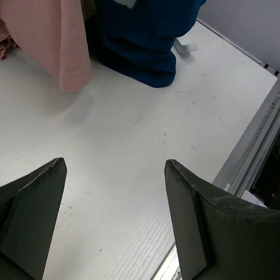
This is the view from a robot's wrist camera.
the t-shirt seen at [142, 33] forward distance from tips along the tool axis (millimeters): 280
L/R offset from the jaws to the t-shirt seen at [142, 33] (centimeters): right: 3.5
